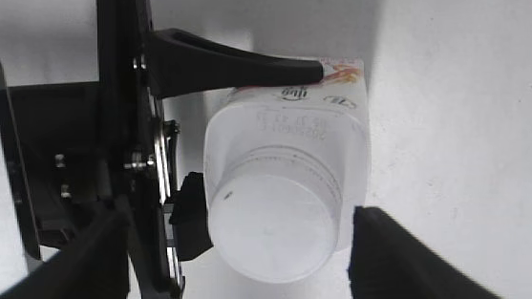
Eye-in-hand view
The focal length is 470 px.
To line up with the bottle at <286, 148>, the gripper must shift right.
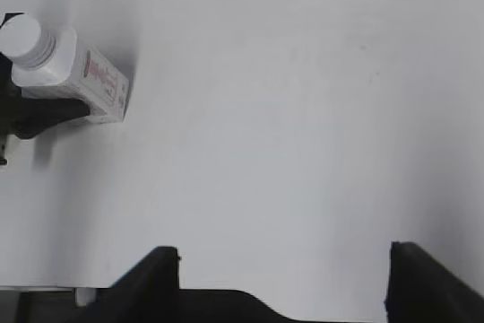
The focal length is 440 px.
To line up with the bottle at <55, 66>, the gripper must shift left.
